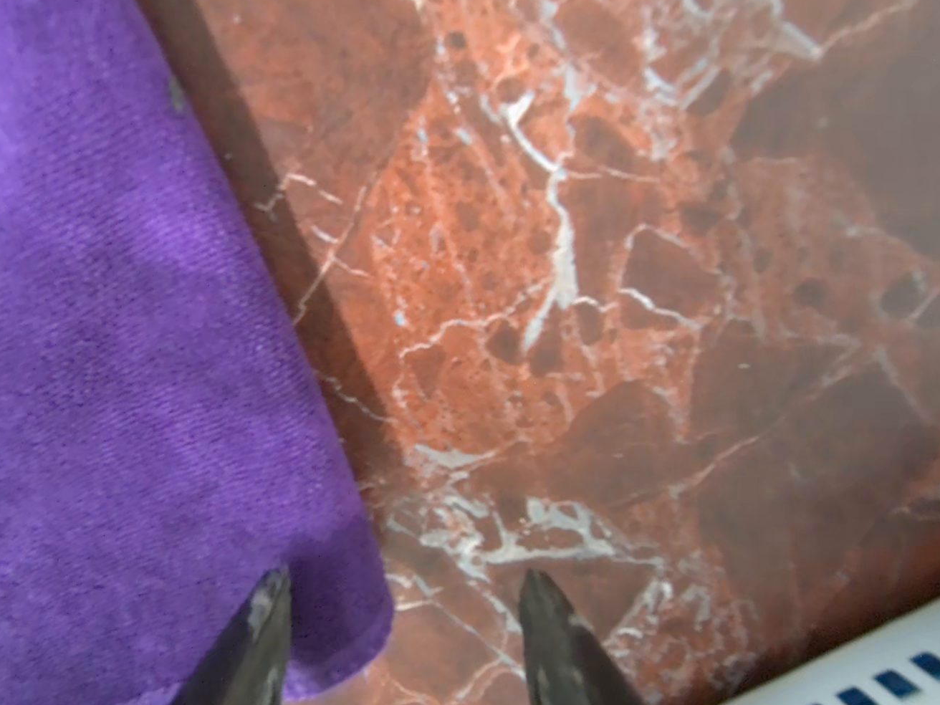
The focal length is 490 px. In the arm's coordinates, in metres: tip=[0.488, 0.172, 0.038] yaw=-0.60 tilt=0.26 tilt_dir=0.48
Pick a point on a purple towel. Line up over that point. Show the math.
Purple towel: pixel (36, 456)
Spot straight below the gripper: (379, 507)
Error right in the picture ≈ -0.070 m
Error up in the picture ≈ 0.021 m
Picture right, in the arm's axes = (cos(yaw), sin(yaw)) = (cos(-0.60), sin(-0.60)) = (0.825, -0.565)
Picture up, in the arm's axes = (-sin(yaw), cos(yaw)) = (0.565, 0.825)
Move = error right × picture right + error up × picture up = -0.070 × (0.825, -0.565) + 0.021 × (0.565, 0.825) = (-0.046, 0.057) m
Target = tip + move = (0.488, 0.172) + (-0.046, 0.057) = (0.442, 0.229) m
Distance to move = √((-0.046)² + 0.057²) = 0.073 m
Lined up already (within 0.02 m)? 0.073 ≥ 0.02, so no
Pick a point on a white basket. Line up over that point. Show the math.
White basket: pixel (920, 685)
Spot straight below the gripper: (379, 507)
Error right in the picture ≈ 0.135 m
Error up in the picture ≈ -0.043 m
Picture right, in the arm's axes = (cos(yaw), sin(yaw)) = (cos(-0.60), sin(-0.60)) = (0.825, -0.565)
Picture up, in the arm's axes = (-sin(yaw), cos(yaw)) = (0.565, 0.825)
Move = error right × picture right + error up × picture up = 0.135 × (0.825, -0.565) + (-0.043) × (0.565, 0.825) = (0.087, -0.112) m
Target = tip + move = (0.488, 0.172) + (0.087, -0.112) = (0.575, 0.060) m
Distance to move = √(0.087² + (-0.112)²) = 0.142 m
Lined up already (within 0.02 m)? 0.142 ≥ 0.02, so no
